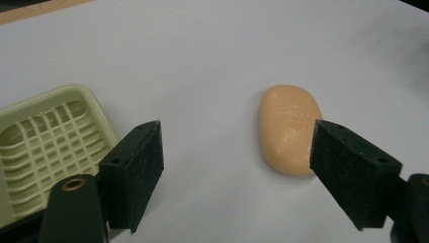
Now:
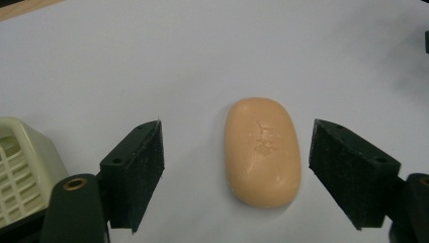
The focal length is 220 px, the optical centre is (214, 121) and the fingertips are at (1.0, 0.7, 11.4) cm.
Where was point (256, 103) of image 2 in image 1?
[286, 89]
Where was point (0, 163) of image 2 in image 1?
[68, 122]
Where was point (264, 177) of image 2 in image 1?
[297, 147]
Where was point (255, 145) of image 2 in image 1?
[289, 121]
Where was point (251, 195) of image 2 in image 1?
[283, 164]
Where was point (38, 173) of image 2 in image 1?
[107, 129]
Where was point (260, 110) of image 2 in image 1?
[291, 94]
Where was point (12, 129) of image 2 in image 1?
[82, 94]
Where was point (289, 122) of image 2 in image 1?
[316, 105]
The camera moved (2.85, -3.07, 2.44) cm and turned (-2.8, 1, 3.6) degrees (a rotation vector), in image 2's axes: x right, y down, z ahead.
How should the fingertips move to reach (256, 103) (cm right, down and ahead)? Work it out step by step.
Match in image 1: (286, 89)
Lens distortion: small
With the camera's turn undone = (286, 89) rotated by (2.8, -1, -3.6) degrees = (280, 74)
Shift in y = 74 − 103 = -29 px
Pixels from centre = 74 − 121 = -47 px
Depth = (focal length × move down − pixels from centre × move ahead) ÷ shift = (220 × (-3.07) − (-47) × 2.44) ÷ (-29) = (-675.4 − (-114.68)) ÷ (-29) = -560.72 ÷ (-29) = 19.3 cm
Right of the camera = (x − centre x) × depth ÷ focal length = (256 − 214) × 19.3 ÷ 220 = 3.7 cm
Down from the camera = (y − centre y) × depth ÷ focal length = (103 − 121) × 19.3 ÷ 220 = -1.6 cm
Offset = (right, down, depth) − fingertips = (3.7, -1.6, 19.3) − (1.0, 0.7, 11.4) = (2.7, -2.3, 7.9) cm
Would the fingertips close on that exact spot? no
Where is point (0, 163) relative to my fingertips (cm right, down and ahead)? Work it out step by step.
Match in image 1: (68, 122)
Lens distortion: small
With the camera's turn undone = (68, 122) rotated by (2.8, -1, -3.6) degrees = (62, 121)
Shift in x = 62 − 0 = 62 px
Pixels from centre = 62 − 214 = -152 px
Depth = (focal length × move right − pixels from centre × move ahead) ÷ shift = (220 × 2.85 − (-152) × 2.44) ÷ 62 = (627 − (-370.88)) ÷ 62 = 997.88 ÷ 62 = 16.1 cm
Right of the camera = (x − centre x) × depth ÷ focal length = (0 − 214) × 16.1 ÷ 220 = -15.7 cm
Down from the camera = (y − centre y) × depth ÷ focal length = (163 − 121) × 16.1 ÷ 220 = 3.1 cm
Offset = (right, down, depth) − fingertips = (-15.7, 3.1, 16.1) − (1.0, 0.7, 11.4) = (-16.7, 2.4, 4.7) cm
Would the fingertips close on that exact spot? no
